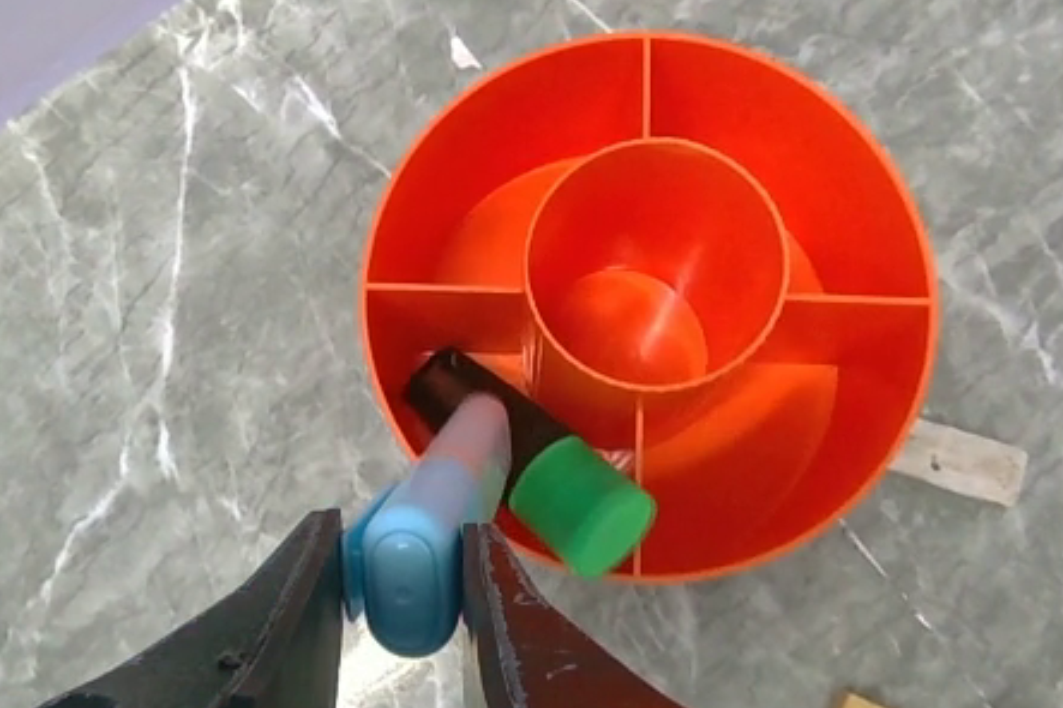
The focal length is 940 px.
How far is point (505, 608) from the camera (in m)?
0.103
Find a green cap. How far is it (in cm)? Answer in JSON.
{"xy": [574, 500], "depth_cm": 23.0}
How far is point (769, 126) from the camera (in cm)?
27.0
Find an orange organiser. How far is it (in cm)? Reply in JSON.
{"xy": [649, 224], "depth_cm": 26.0}
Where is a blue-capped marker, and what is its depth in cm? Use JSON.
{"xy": [404, 543], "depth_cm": 12.8}
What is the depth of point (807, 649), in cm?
31.6
